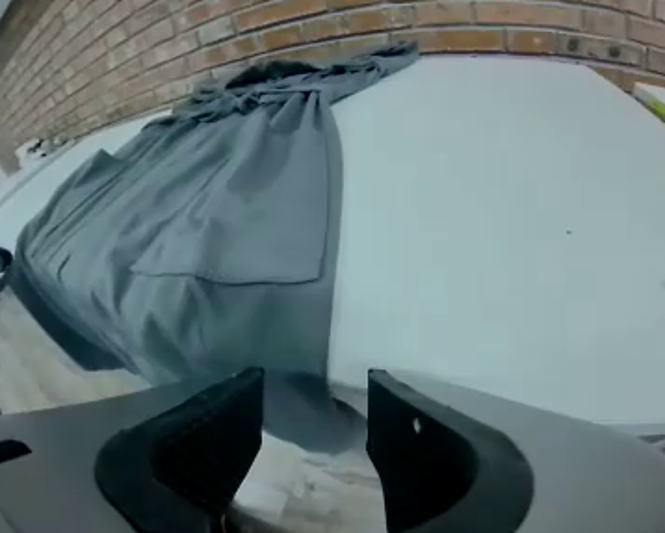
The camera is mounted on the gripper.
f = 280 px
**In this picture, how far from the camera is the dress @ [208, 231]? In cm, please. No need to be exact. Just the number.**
17

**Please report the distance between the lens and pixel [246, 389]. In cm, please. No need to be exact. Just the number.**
9

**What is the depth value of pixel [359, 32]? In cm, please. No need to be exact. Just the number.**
49

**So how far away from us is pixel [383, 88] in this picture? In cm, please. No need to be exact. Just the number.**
36

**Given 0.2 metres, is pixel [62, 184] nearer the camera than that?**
no

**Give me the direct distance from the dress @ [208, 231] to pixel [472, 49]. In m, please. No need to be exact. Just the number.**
0.65

